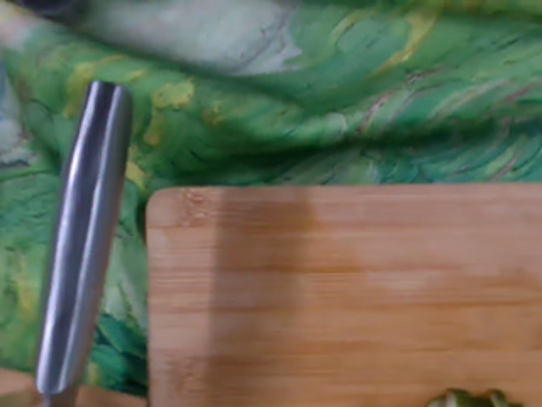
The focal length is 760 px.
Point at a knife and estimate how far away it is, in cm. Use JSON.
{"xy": [95, 167], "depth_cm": 28.3}
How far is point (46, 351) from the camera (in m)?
0.287
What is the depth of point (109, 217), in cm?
28.7
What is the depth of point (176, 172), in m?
0.367
